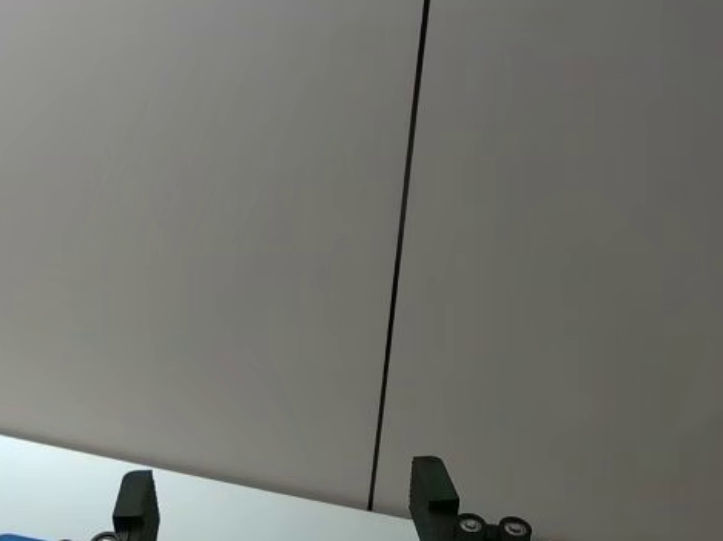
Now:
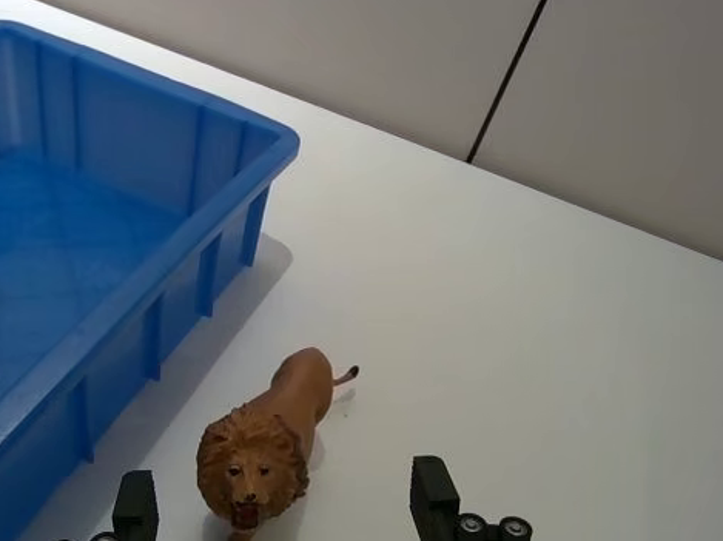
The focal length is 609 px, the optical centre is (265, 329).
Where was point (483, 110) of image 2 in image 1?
[366, 470]
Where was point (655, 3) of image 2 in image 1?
[453, 396]
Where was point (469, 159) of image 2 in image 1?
[369, 506]
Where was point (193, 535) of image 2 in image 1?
out of view
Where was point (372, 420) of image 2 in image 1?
out of view
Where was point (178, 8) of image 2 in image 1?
[124, 432]
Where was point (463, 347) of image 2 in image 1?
out of view
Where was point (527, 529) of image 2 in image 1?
on the gripper
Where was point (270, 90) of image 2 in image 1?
[205, 480]
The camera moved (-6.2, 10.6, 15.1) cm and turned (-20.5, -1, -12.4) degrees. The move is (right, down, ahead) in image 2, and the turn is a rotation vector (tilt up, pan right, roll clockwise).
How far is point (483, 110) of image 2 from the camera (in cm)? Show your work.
Same point in image 1: (366, 470)
Lens distortion: small
Corrected for the turn = (366, 470) rotated by (20.5, 1, 12.4) degrees = (366, 270)
Parallax in y = 270 - 110 = 160 px
Pixels from centre = 270 - 329 = -59 px
Depth = (focal length × move down - pixels from centre × move ahead) / parallax = (609 × 10.6 - (-59) × 15.1) / 160 = (6455.4 - (-890.9)) / 160 = 7346.3 / 160 = 45.9 cm
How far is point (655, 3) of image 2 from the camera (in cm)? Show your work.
Same point in image 1: (453, 396)
Lens distortion: small
Corrected for the turn = (453, 396) rotated by (20.5, 1, 12.4) degrees = (472, 218)
Parallax in y = 218 - 3 = 215 px
Pixels from centre = 218 - 329 = -111 px
Depth = (focal length × move down - pixels from centre × move ahead) / parallax = (609 × 10.6 - (-111) × 15.1) / 215 = (6455.4 - (-1676.1)) / 215 = 8131.5 / 215 = 37.8 cm
